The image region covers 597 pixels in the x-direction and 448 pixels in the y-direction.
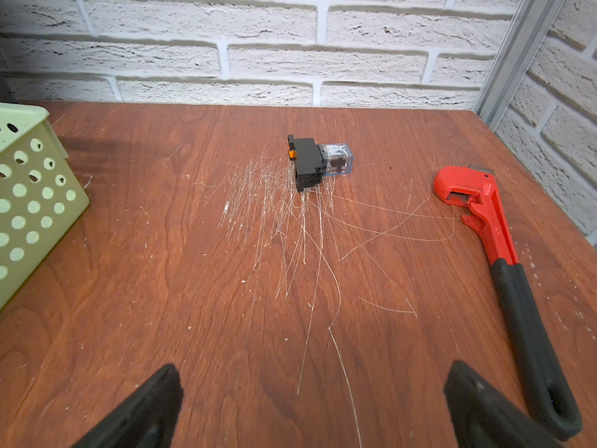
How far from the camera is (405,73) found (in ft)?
1.366

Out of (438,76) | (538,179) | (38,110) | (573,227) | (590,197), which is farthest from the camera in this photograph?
(438,76)

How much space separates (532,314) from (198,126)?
390mm

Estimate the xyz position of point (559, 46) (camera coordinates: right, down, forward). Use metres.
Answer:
(0.339, -0.214, 0.327)

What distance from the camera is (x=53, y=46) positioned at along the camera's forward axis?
40.6cm

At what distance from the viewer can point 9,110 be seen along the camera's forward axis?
21.9 centimetres

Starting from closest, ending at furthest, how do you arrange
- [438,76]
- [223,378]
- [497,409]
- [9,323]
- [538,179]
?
1. [497,409]
2. [223,378]
3. [9,323]
4. [538,179]
5. [438,76]

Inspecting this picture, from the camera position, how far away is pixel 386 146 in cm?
33.4

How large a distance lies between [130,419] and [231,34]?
437mm

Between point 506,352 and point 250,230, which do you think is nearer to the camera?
point 506,352

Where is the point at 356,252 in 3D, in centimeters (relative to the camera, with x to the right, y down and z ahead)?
(5.0, 2.3, 22.8)

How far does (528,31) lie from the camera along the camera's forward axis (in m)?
0.355

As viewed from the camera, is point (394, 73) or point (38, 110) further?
point (394, 73)

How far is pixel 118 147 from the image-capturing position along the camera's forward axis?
1.091ft

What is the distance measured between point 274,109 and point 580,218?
409 millimetres

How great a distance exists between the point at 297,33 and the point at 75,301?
15.29 inches

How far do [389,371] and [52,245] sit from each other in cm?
26.6

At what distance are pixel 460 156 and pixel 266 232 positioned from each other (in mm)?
254

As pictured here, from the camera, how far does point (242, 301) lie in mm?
203

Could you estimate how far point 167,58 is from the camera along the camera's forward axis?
16.26 inches

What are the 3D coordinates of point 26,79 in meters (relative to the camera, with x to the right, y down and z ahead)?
(-0.402, -0.200, 0.434)

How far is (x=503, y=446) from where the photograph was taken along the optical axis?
0.064 metres

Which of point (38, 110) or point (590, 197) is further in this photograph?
point (590, 197)
